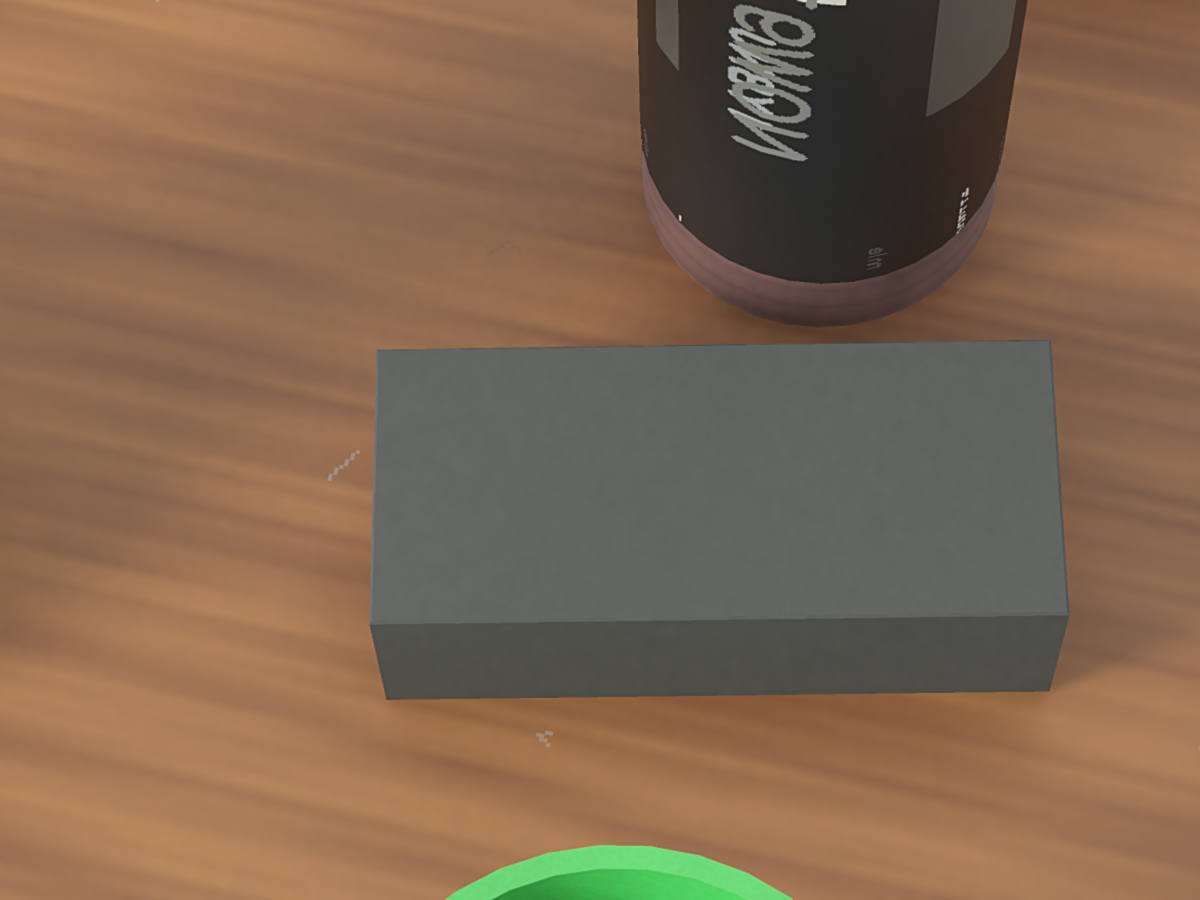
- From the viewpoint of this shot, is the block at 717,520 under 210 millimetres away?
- no
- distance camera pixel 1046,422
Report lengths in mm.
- 505 millimetres
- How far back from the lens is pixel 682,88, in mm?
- 502 millimetres
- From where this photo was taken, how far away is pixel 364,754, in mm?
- 519 millimetres
